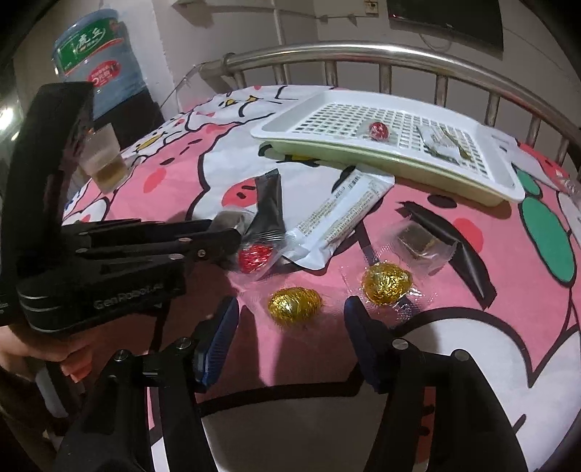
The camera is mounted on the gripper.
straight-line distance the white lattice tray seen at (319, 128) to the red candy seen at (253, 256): 22 cm
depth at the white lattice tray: 27 cm
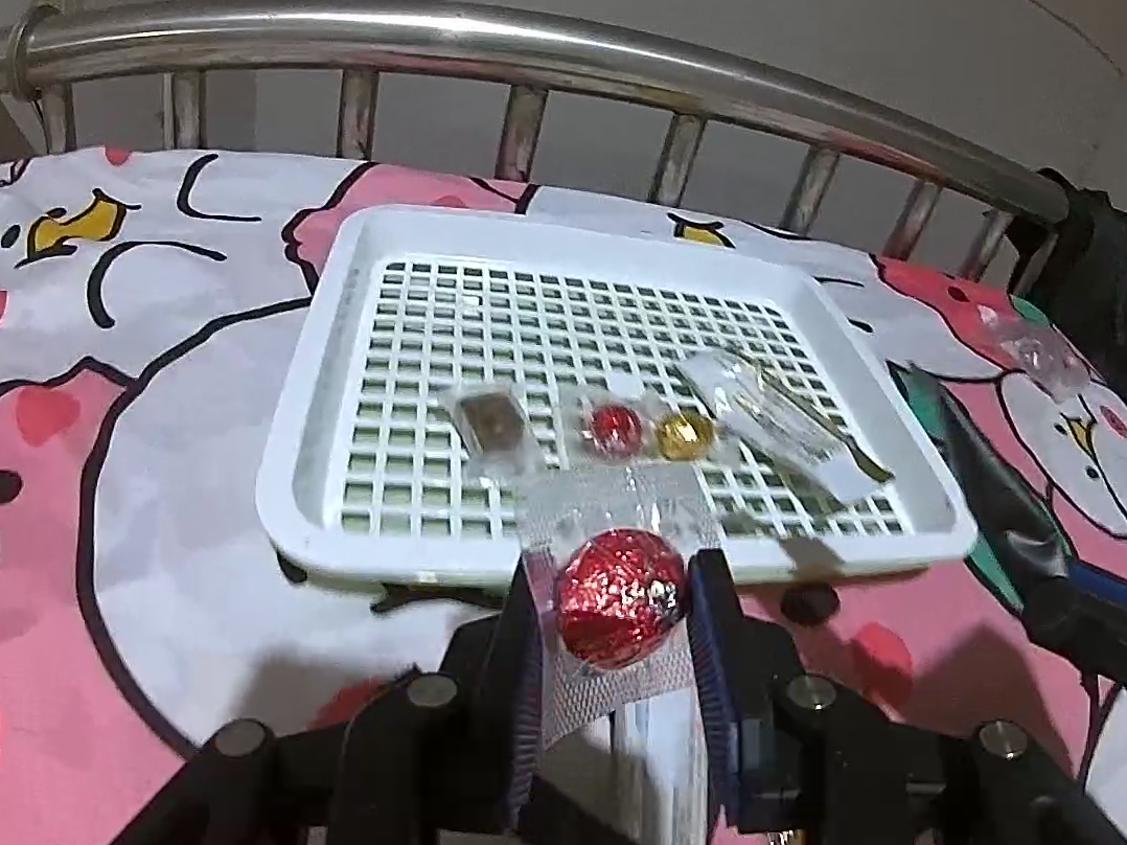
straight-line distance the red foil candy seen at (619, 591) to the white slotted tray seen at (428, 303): 26 cm
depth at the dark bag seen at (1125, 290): 68 cm
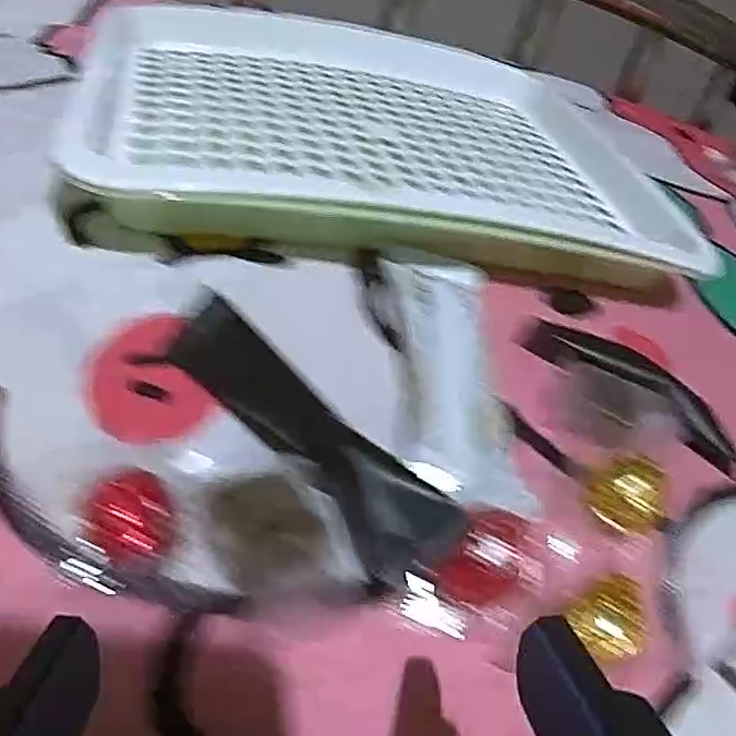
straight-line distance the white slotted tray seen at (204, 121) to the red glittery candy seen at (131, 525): 23 cm
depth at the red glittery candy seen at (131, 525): 15 cm
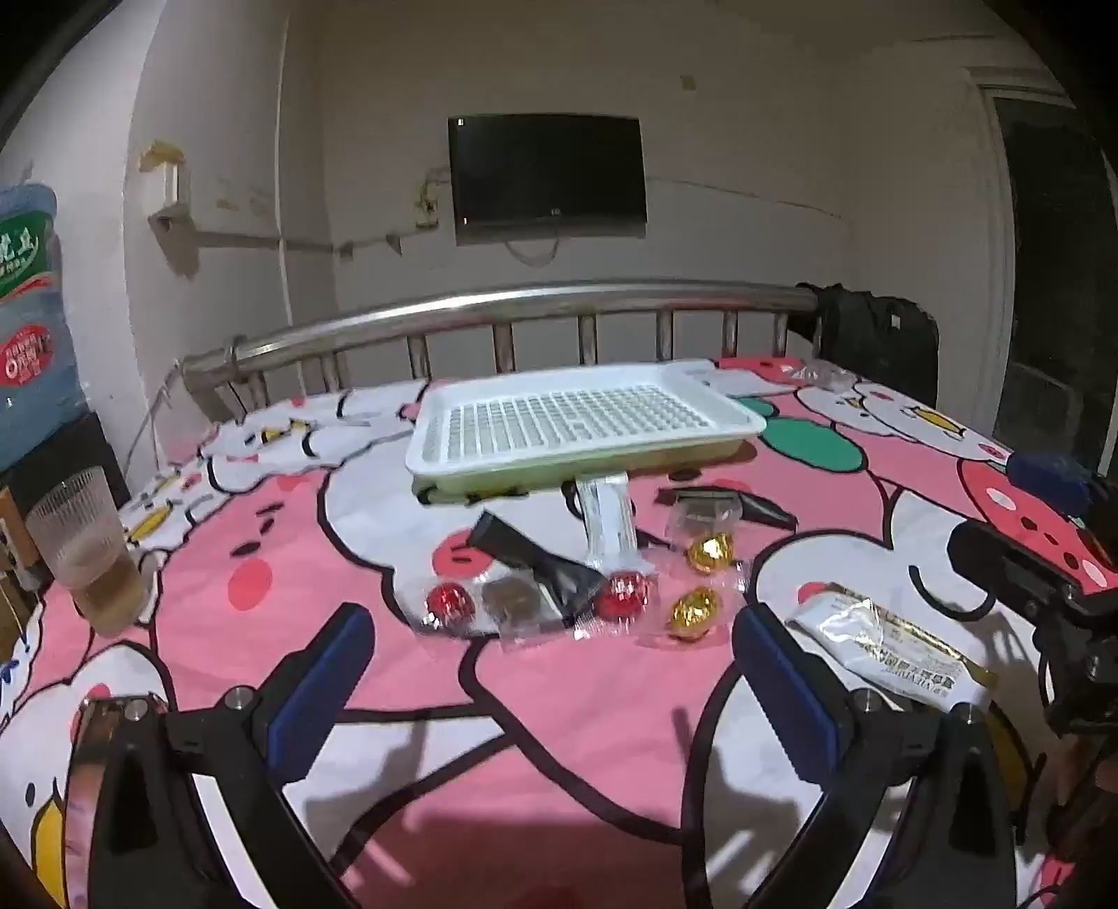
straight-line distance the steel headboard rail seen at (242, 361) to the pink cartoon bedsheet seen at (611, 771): 70 cm
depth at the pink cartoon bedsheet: 14 cm
